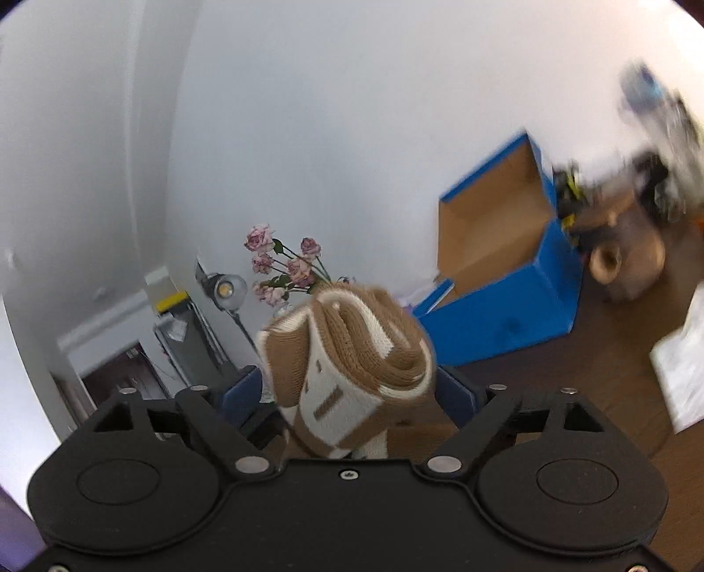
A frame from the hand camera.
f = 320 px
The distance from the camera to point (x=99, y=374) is 273.9 centimeters.
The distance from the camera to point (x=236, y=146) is 128.2 centimeters.
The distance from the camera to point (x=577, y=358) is 26.4 centimeters.
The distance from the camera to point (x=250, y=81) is 102.5 centimeters.
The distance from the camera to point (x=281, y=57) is 87.7 centimeters.
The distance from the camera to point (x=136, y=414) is 6.8 centimeters.
